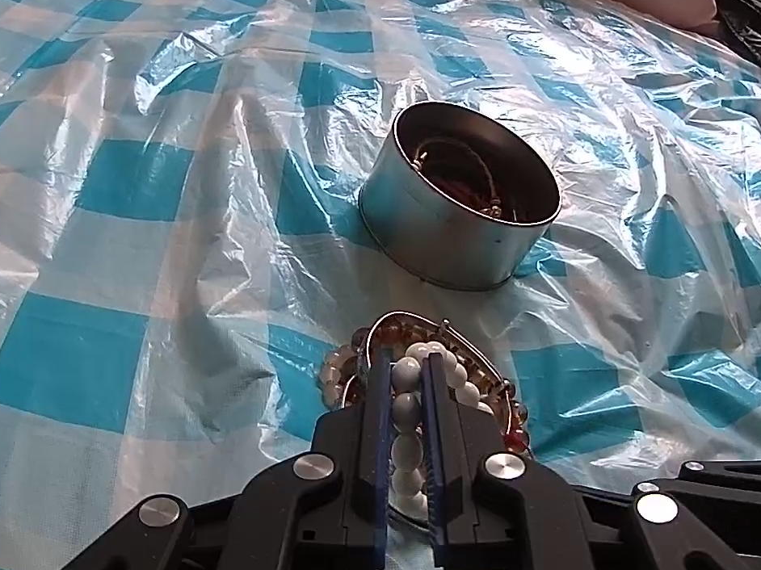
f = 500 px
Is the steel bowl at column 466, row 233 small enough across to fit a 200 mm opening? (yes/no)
Yes

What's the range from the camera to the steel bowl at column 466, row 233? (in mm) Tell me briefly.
226 mm, roughly.

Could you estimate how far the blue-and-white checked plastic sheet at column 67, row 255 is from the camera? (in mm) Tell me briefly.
Roughly 185 mm from the viewpoint.

